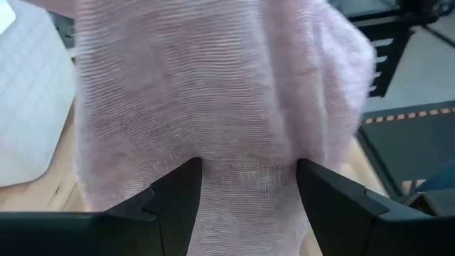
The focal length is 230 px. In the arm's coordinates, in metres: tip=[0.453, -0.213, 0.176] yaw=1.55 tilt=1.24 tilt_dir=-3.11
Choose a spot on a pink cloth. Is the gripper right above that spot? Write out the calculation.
Pink cloth: at (242, 128)
Where the gripper would land: (251, 180)
Gap right in the picture ≈ -0.002 m
Gap up in the picture ≈ 0.011 m
Picture right, in the arm's axes = (cos(yaw), sin(yaw)) = (cos(1.55), sin(1.55)) = (0.021, 1.000)
Picture up, in the arm's axes = (-sin(yaw), cos(yaw)) = (-1.000, 0.021)
Move = gap right × picture right + gap up × picture up = -0.002 × (0.021, 1.000) + 0.011 × (-1.000, 0.021) = (-0.011, -0.002) m
Target = tip + move = (0.453, -0.213) + (-0.011, -0.002) = (0.442, -0.215) m
Length of the move = √((-0.011)² + (-0.002)²) = 0.011 m
Lined up (within 0.02 m)? 0.011 < 0.02, so yes
